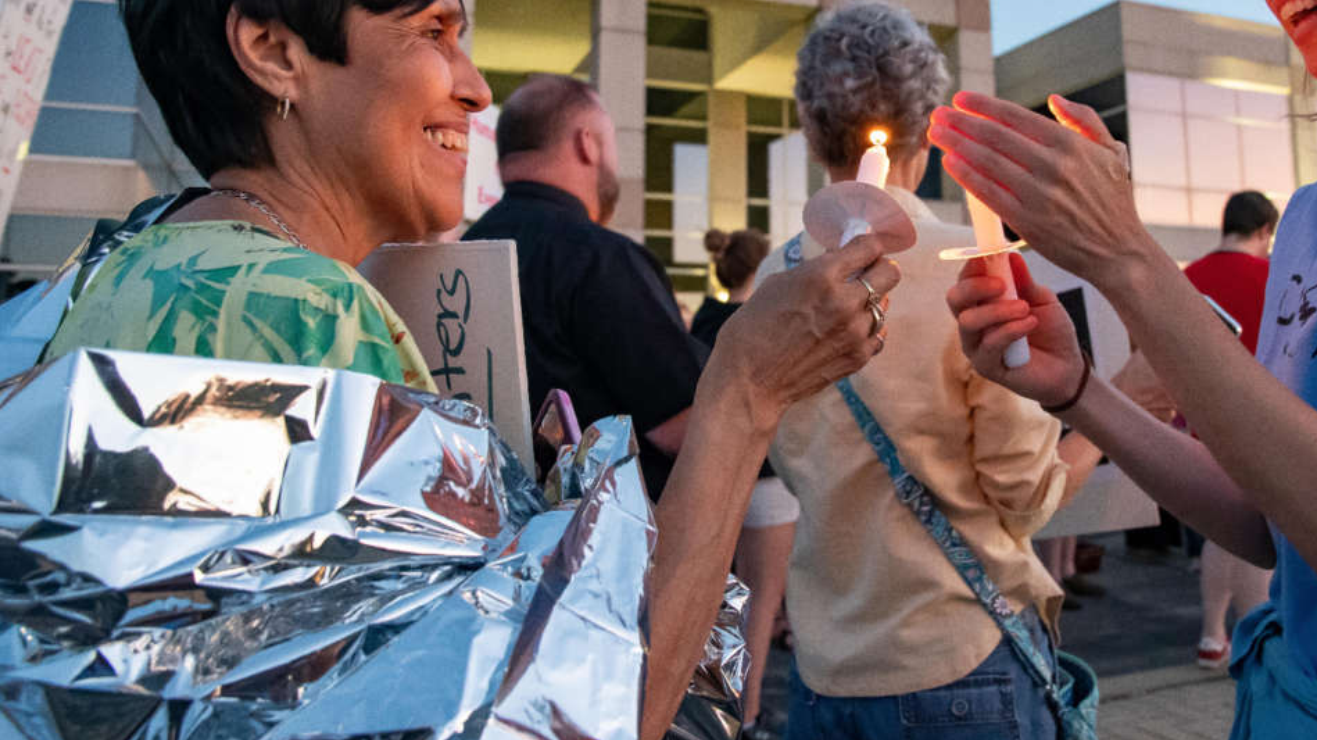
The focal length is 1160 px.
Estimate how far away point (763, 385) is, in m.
0.978
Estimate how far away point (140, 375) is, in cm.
75.6
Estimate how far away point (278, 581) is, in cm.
75.5
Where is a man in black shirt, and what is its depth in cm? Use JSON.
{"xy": [589, 272], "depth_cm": 186.5}
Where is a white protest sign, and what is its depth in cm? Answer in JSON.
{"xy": [1110, 357], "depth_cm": 204.3}
